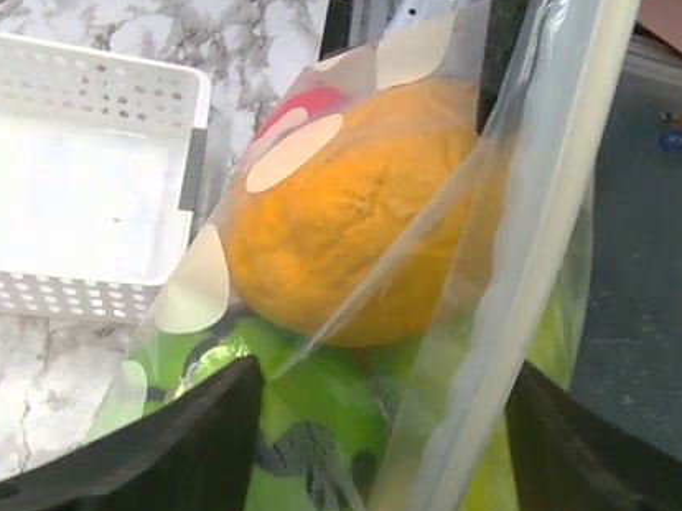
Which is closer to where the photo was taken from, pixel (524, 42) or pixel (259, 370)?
pixel (524, 42)

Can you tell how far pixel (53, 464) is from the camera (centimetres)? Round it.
about 9 centimeters

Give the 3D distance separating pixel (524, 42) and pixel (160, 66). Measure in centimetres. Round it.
about 50 centimeters

